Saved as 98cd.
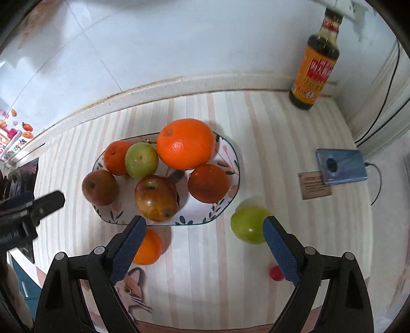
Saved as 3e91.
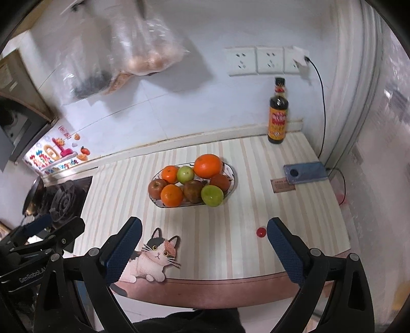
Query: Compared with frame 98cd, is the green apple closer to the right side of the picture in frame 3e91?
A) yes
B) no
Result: A
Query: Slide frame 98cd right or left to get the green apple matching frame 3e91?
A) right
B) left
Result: A
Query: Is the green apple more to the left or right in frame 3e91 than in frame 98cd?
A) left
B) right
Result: B
